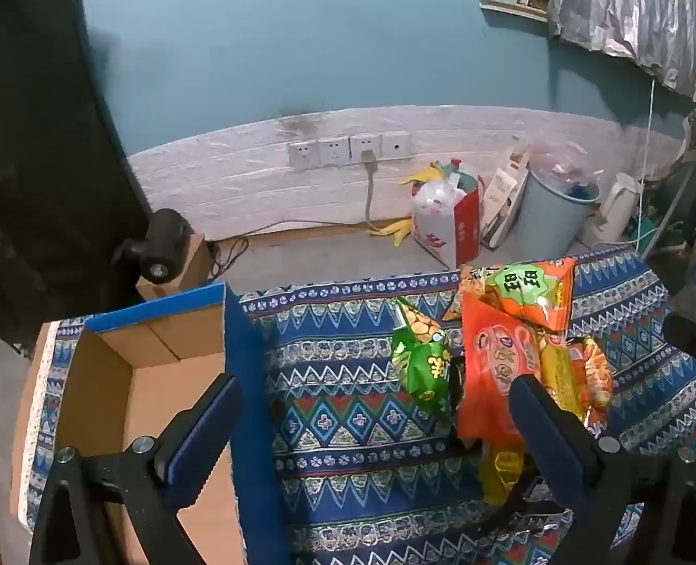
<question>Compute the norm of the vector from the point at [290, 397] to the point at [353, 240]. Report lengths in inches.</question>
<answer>29.7 inches</answer>
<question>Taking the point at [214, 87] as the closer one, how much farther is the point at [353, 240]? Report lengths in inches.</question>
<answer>14.4 inches</answer>
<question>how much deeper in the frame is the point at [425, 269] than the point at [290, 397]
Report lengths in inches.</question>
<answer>24.0 inches</answer>
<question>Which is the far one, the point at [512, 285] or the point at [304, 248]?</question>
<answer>The point at [304, 248]</answer>
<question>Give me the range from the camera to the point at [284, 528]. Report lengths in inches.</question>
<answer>9.2 inches</answer>
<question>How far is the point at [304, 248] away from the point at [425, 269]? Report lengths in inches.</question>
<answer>15.3 inches</answer>
